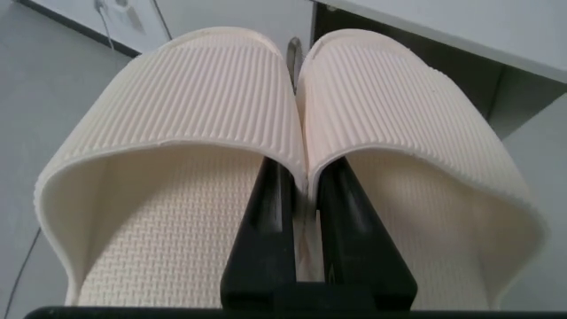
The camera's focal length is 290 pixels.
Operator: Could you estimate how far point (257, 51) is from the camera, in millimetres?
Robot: about 186 mm
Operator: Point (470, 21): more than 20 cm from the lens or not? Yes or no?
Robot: yes
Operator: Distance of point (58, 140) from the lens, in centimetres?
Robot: about 120.8 cm
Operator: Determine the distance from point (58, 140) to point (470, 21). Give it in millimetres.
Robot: about 1461 mm
